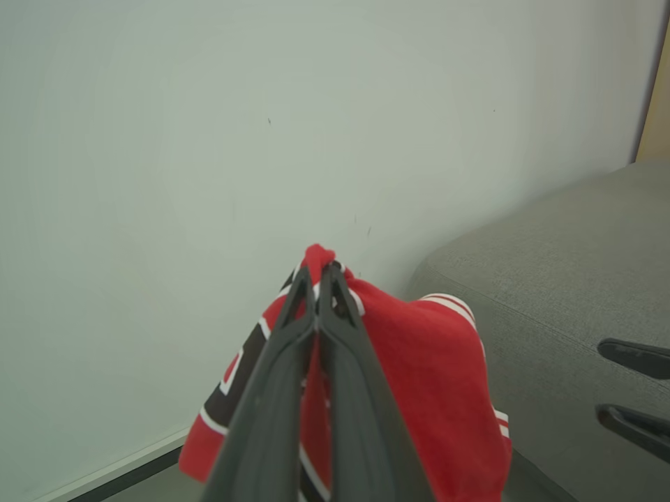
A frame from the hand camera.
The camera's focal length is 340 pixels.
Q1. I need to know which is nearer the camera, the surface at (634, 65) or the surface at (57, 451).
A1. The surface at (57, 451).

Q2. Nearer to camera: the surface at (376, 137), or the surface at (15, 235)?
A2. The surface at (15, 235).

Q3. Depth to the surface at (75, 318), please.
A3. 44.7 centimetres.

Q4. Depth reading at the surface at (581, 180)?
A4. 113.1 centimetres.

Q5. Tell me how far it is between the surface at (57, 451) and the surface at (581, 180).
A5. 151.5 centimetres.

Q6. distance camera the surface at (259, 155)
A6. 52.8 centimetres.

